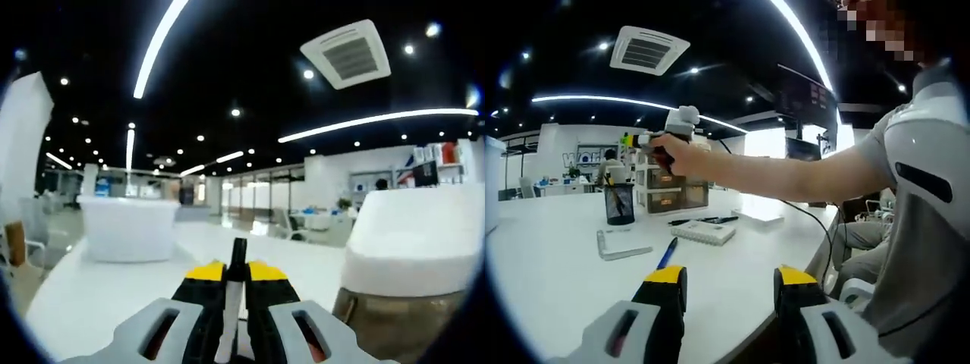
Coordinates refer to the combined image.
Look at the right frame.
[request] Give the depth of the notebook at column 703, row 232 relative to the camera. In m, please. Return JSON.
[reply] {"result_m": 0.296}
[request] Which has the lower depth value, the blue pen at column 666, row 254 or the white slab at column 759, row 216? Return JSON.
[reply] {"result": "blue pen"}
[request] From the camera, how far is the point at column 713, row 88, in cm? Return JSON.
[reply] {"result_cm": 308.6}
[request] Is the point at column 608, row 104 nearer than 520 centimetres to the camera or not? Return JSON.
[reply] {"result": true}
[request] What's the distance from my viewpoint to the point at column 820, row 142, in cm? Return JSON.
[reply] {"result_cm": 174.7}
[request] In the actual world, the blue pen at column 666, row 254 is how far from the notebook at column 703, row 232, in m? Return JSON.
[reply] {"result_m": 0.097}
